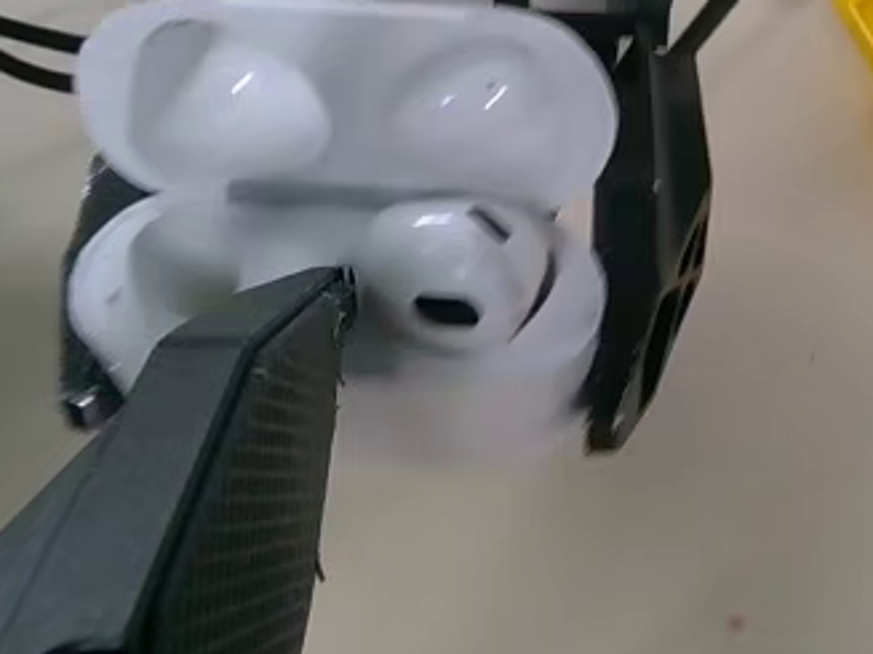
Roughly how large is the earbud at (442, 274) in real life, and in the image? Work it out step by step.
True size: about 2.2 cm
Opposite edges: (359, 274), (551, 274)
Size in pixels = 551 - 359 = 192 px
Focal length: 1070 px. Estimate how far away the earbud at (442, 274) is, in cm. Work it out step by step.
Distance from the camera = focal length * true size / size in pixels = 1070 * 2.2 / 192 = 12.3 cm
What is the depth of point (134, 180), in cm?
11.3
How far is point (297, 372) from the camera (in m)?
0.089
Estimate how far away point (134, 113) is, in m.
0.110
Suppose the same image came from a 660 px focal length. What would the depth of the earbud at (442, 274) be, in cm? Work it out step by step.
Distance from the camera = focal length * true size / size in pixels = 660 * 2.2 / 192 = 7.6 cm
